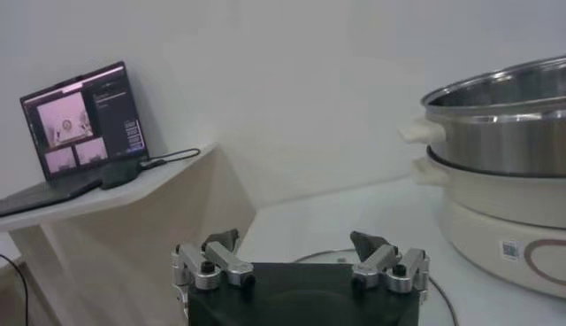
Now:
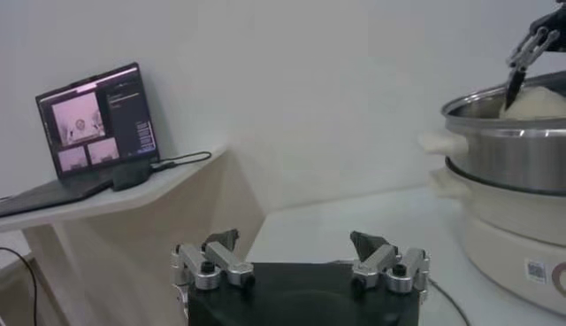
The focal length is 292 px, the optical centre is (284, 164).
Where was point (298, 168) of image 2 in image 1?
[287, 163]
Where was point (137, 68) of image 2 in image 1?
[123, 67]
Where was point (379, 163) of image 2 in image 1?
[366, 155]
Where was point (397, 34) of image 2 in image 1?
[380, 29]
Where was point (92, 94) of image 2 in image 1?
[78, 94]
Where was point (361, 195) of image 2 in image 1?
[349, 187]
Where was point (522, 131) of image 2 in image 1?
[495, 117]
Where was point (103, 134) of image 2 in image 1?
[90, 134]
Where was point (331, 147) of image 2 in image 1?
[318, 141]
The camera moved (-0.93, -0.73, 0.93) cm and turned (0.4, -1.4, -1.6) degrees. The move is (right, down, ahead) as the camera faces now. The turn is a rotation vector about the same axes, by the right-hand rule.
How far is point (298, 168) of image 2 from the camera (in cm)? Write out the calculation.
Same point in image 1: (287, 163)
Lens distortion: small
With the camera's turn undone = (287, 163) rotated by (-0.4, 1.4, 1.6) degrees = (294, 165)
Shift in x = 294 − 298 = -4 px, too small to triangulate
Estimated depth ≈ 74.9 cm
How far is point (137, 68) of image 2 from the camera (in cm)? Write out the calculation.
Same point in image 1: (123, 67)
Lens distortion: small
With the camera's turn undone = (123, 67) rotated by (-0.4, 1.4, 1.6) degrees = (135, 66)
Shift in x = 135 − 137 = -2 px, too small to triangulate
Estimated depth ≈ 73.2 cm
